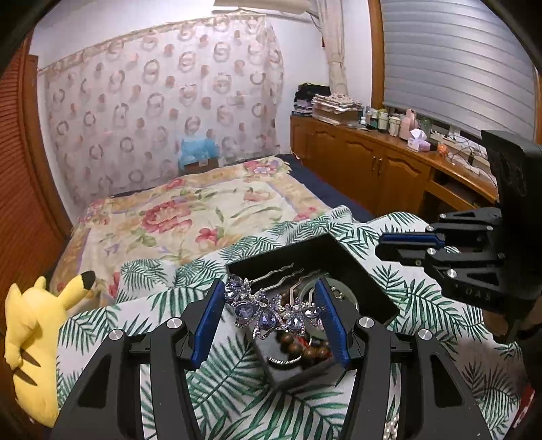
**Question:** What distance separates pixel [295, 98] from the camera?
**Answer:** about 6.0 ft

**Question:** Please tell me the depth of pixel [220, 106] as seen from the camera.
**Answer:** about 5.3 ft

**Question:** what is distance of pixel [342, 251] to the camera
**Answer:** about 0.7 ft

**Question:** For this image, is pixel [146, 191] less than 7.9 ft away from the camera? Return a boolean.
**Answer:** true

